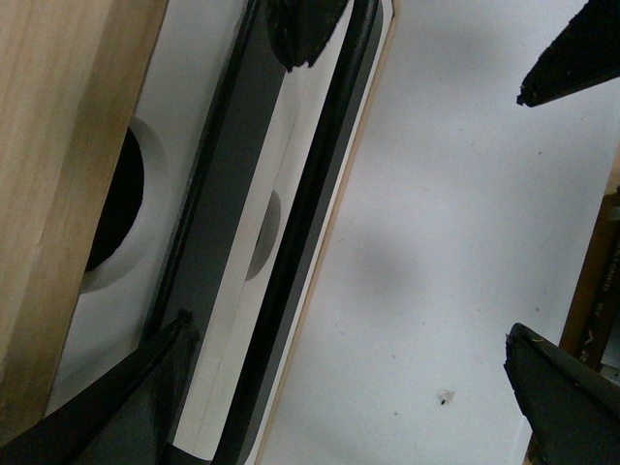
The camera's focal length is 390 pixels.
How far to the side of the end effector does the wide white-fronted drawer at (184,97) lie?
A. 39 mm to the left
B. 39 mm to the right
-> A
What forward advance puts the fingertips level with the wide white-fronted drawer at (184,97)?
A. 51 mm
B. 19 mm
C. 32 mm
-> B
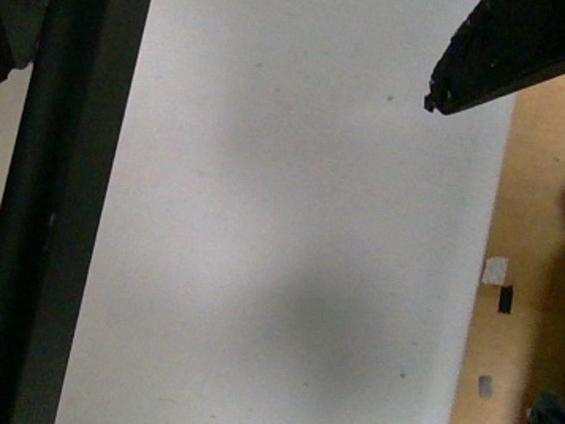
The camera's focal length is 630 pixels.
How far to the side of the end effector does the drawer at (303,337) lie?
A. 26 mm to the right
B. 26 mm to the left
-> A
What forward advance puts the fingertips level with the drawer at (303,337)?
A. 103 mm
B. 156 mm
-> A
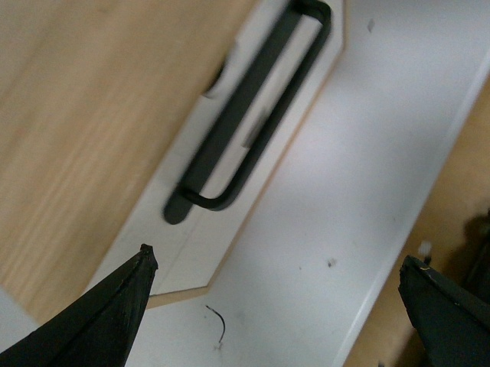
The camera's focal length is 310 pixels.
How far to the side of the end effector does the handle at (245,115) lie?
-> 8 mm to the left
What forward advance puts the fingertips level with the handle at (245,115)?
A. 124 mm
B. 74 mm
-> A
